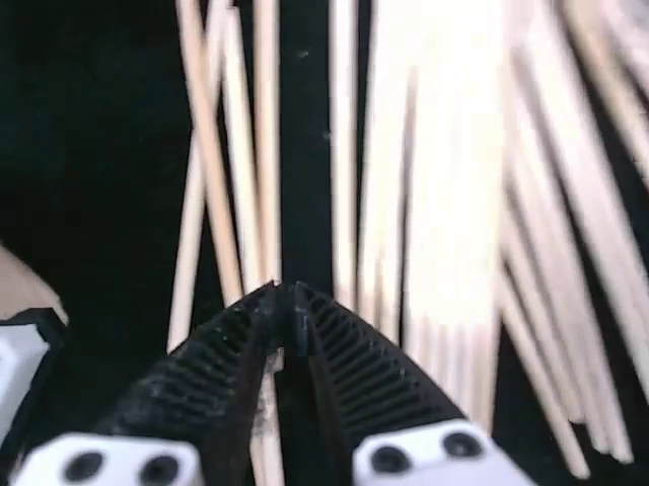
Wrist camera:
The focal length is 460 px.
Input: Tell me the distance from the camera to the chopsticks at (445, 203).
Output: 0.146 m
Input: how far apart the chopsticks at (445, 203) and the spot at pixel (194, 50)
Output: 0.092 m
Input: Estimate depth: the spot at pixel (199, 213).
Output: 0.149 m
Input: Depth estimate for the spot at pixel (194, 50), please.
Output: 0.143 m
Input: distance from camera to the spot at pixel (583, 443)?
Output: 0.153 m
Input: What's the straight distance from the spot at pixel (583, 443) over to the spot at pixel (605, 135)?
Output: 0.101 m
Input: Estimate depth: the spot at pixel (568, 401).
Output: 0.152 m
